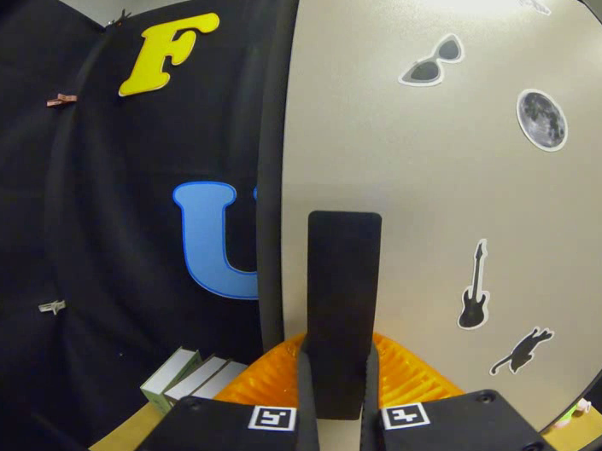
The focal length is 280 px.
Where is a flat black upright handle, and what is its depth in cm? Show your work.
Location: (344, 281)
Edge pixels: (306, 314), (374, 317)
Span in the image = sqrt((374 - 306)^2 + (317 - 314)^2) = 68 px
True span ≈ 2.8 cm
Distance from the camera = focal length * true span / span in the image = 280 * 2.8 / 68 = 11.5 cm
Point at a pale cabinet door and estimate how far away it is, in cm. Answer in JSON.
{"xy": [468, 179], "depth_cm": 13.7}
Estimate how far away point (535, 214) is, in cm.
13.7
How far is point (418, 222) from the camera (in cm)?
14.0
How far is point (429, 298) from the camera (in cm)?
14.2
